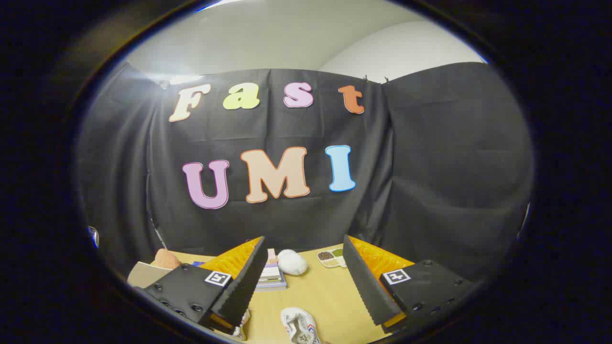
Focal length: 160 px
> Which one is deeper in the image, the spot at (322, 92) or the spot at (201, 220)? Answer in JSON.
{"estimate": "spot at (322, 92)"}
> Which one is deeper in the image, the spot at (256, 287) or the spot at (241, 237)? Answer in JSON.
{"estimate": "spot at (241, 237)"}
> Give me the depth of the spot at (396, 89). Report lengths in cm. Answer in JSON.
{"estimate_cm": 84.0}
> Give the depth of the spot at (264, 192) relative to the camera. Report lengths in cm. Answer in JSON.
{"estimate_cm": 84.5}
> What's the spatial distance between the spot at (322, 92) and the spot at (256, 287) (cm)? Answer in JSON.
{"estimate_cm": 126.4}
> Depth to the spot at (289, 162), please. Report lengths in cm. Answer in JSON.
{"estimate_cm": 87.1}
